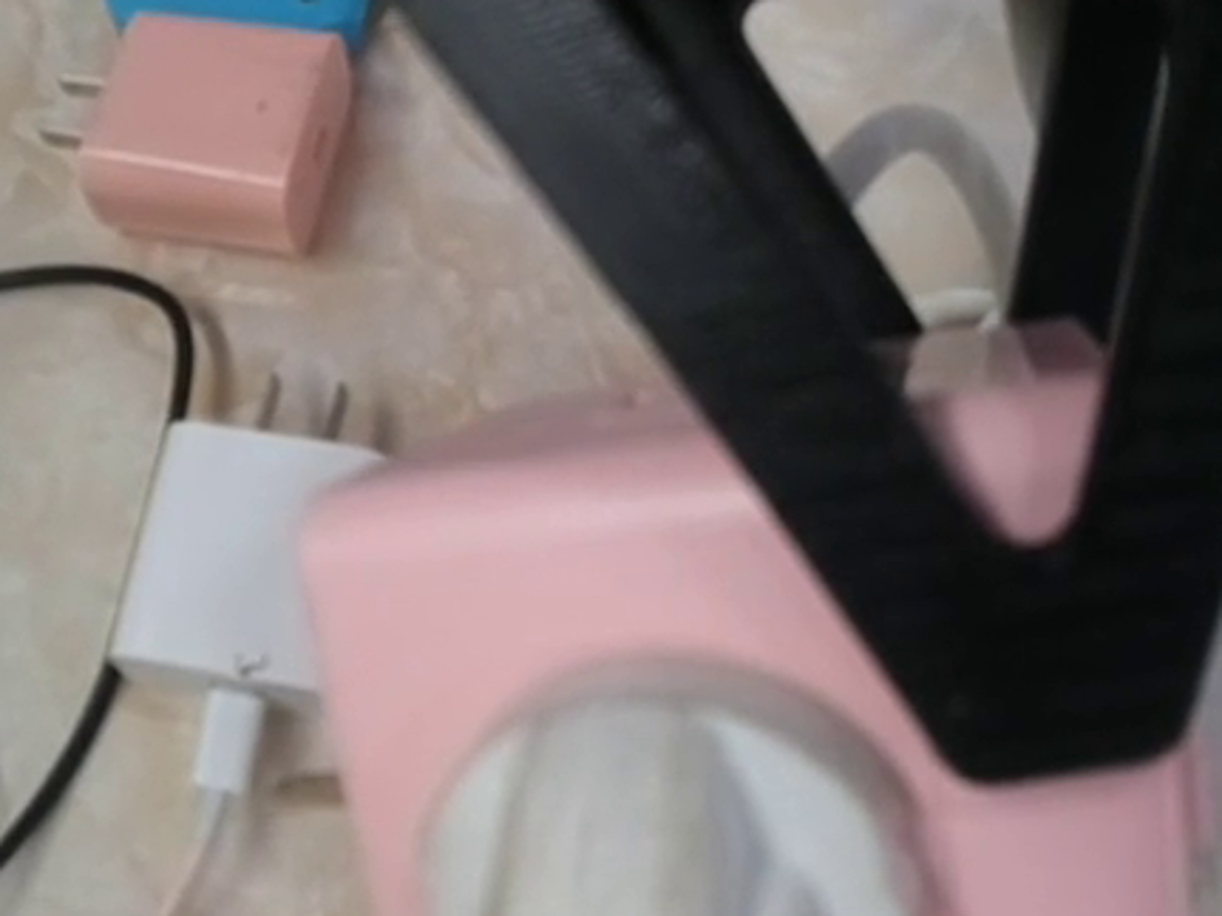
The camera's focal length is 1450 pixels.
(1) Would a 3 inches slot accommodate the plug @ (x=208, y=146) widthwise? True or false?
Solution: True.
